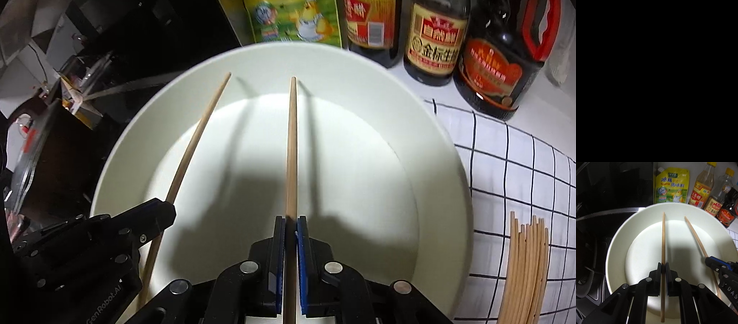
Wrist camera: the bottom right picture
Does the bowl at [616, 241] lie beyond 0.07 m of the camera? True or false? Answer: true
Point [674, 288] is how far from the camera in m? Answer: 0.066 m
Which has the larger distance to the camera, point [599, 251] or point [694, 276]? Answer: point [599, 251]
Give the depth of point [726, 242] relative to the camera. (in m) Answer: 0.144 m
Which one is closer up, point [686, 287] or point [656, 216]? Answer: point [686, 287]
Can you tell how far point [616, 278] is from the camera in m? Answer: 0.114 m
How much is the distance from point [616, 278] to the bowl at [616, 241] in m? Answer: 0.067 m
